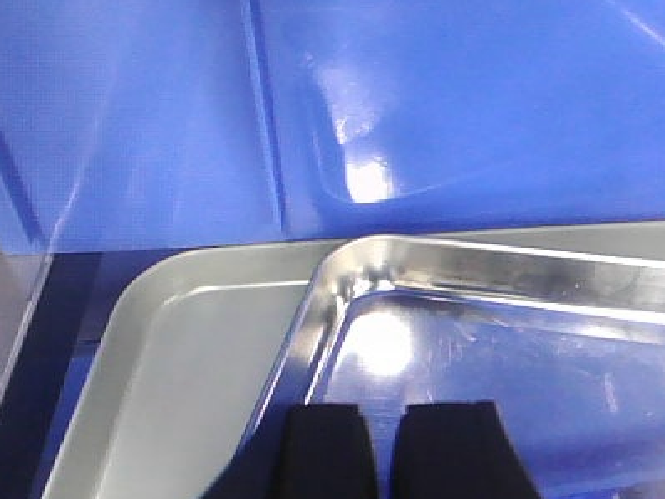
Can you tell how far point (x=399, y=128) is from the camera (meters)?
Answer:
0.291 meters
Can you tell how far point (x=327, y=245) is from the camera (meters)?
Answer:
0.325 meters
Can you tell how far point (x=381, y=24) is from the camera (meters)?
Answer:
0.260 meters
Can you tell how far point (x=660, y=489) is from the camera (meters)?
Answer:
0.272 meters
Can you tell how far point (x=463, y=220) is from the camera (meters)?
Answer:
0.324 meters
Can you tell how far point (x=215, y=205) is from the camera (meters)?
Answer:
0.315 meters
